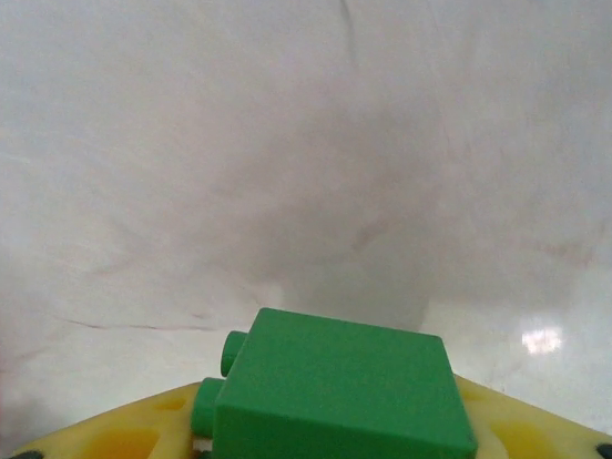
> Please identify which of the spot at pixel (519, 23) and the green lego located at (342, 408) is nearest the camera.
the green lego located at (342, 408)
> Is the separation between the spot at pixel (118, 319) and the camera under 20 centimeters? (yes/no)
yes
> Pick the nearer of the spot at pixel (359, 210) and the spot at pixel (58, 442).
the spot at pixel (58, 442)
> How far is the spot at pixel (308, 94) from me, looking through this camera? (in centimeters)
about 11.1 centimeters
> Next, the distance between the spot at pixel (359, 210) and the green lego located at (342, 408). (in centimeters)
about 5.9 centimeters
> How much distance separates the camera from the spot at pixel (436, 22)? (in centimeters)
about 10.3 centimeters
